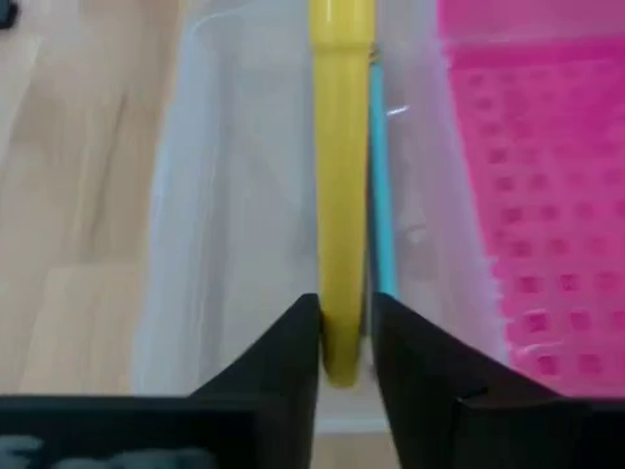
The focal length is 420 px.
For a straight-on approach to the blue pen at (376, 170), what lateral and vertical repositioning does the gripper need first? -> 1.0 inches right, 0.6 inches up
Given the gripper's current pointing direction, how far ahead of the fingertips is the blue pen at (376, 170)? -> 4.2 inches
